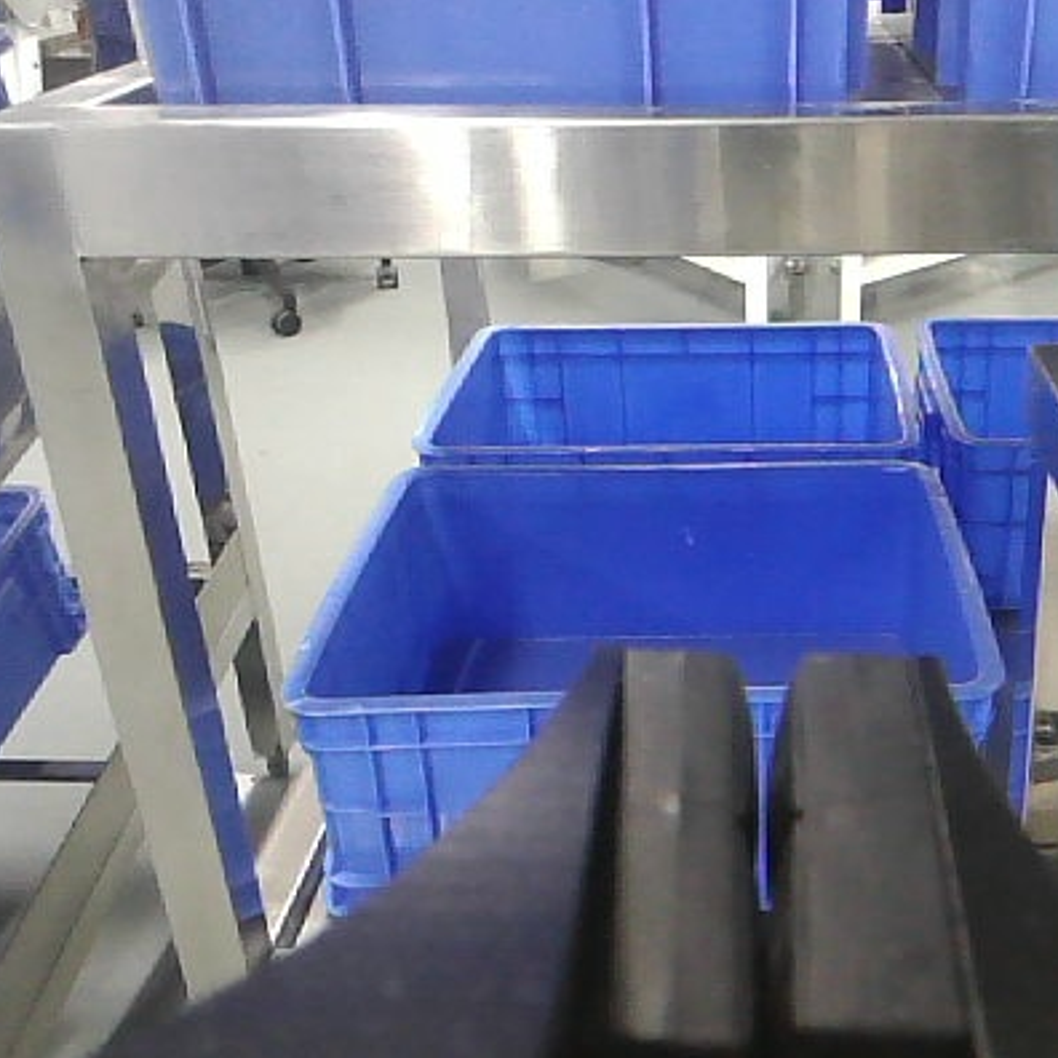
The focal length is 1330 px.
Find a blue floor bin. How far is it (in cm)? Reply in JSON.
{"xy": [471, 605], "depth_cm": 104.2}
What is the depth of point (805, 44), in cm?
57.7
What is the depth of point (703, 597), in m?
1.06
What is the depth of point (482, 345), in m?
1.25
